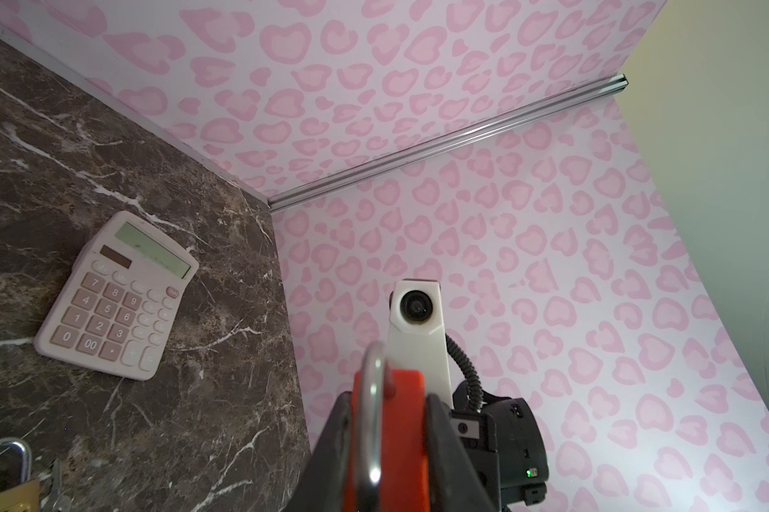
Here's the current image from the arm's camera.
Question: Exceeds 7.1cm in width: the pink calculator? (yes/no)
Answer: Yes

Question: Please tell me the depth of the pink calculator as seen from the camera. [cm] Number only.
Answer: 31.3

